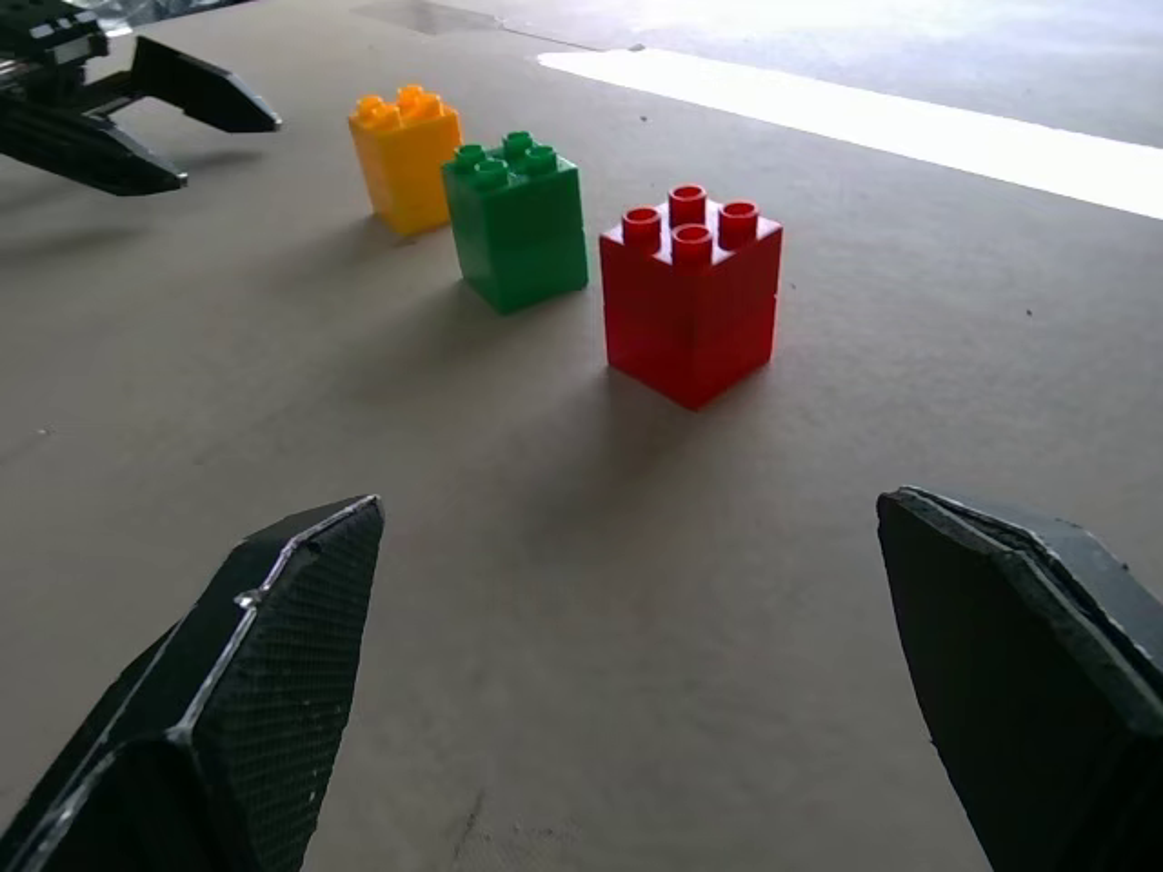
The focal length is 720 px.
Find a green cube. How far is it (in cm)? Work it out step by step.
Position in the image: (515, 195)
Endpoints: (503, 140), (534, 302)
Size in pixels = sqrt((534 - 503)**2 + (302 - 140)**2) = 165 px
Real size ~ 4.8 cm
Depth = focal length * real size / size in pixels = 720 * 4.8 / 165 = 20.9 cm
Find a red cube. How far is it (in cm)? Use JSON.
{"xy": [687, 262], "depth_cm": 15.8}
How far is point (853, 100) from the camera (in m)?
0.314
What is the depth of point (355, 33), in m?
0.491
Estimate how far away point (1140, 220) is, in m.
0.214
